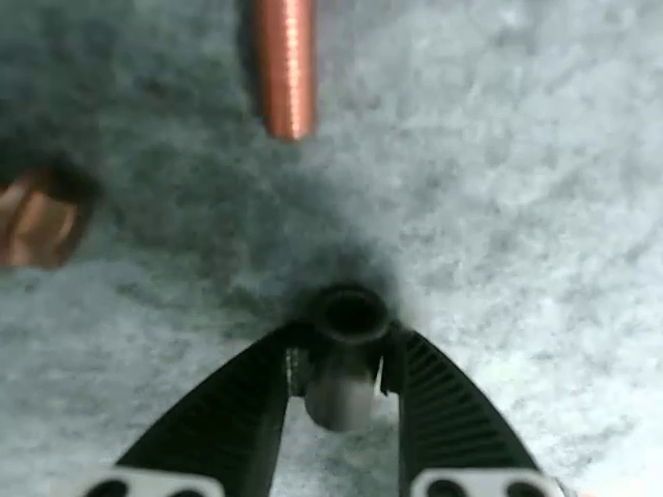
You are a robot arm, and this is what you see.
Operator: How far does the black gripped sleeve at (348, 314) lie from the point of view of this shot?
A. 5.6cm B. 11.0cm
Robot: B
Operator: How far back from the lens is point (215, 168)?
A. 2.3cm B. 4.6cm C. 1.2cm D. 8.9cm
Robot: D
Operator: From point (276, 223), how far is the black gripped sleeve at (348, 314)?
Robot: 2.9cm
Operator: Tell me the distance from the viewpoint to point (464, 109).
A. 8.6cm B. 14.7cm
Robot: A
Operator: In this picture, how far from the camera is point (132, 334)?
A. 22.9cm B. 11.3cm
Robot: B
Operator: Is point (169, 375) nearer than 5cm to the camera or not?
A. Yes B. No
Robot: B
